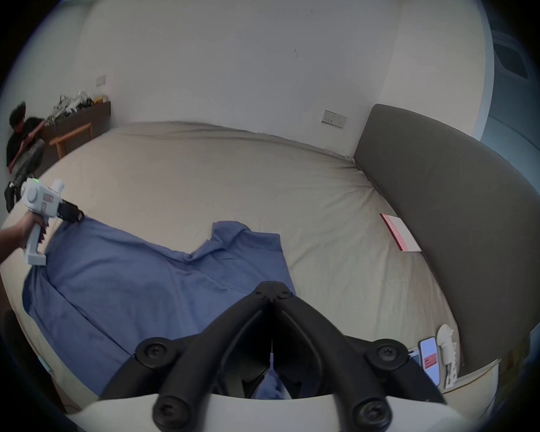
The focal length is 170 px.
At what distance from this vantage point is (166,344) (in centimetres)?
5.0

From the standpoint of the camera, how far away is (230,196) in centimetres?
50.9

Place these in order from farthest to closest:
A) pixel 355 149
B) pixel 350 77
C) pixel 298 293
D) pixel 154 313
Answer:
pixel 355 149, pixel 350 77, pixel 298 293, pixel 154 313

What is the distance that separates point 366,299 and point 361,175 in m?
0.857

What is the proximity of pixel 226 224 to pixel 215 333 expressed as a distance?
1.141 ft

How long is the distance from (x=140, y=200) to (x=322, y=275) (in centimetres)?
53.6

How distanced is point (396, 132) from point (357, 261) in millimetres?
796

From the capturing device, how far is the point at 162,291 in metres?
0.250

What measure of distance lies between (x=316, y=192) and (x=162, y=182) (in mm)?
570

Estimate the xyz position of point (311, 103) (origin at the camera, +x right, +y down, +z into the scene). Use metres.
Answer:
(0.288, -0.785, 0.975)

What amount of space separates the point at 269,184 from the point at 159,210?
1.251ft

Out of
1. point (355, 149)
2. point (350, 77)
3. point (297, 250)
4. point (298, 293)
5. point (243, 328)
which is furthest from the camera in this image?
point (355, 149)

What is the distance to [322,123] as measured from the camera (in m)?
1.064

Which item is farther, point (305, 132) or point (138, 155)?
point (305, 132)

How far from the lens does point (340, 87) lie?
87.6 centimetres

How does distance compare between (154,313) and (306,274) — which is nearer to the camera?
(154,313)

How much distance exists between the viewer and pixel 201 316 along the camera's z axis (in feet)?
0.783

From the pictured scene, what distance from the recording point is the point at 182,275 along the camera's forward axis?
286 mm

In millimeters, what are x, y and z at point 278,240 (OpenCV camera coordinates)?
(19, 59, 398)

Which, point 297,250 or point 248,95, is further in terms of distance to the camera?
point 248,95

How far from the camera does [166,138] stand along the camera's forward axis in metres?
0.790

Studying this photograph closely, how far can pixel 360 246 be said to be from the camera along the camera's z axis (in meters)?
0.458

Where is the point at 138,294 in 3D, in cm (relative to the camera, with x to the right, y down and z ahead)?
(-24.4, 14.6, 22.8)
